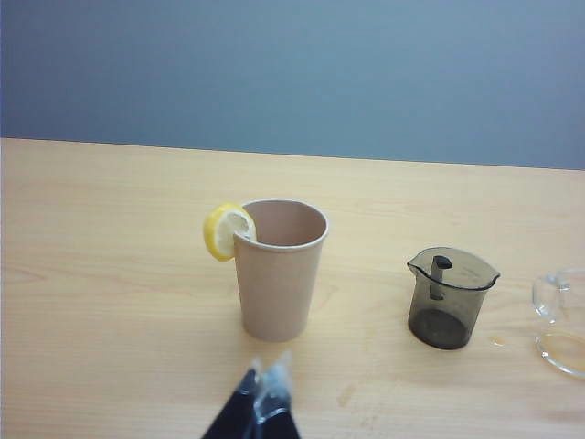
How far does the cup at 277,264 extend at its longest (inches)?
4.3

Range to the cup at 277,264 (inches)?
10.9

Planning a pinch grasp on the cup at 277,264: how wide is it (inches)?
2.3

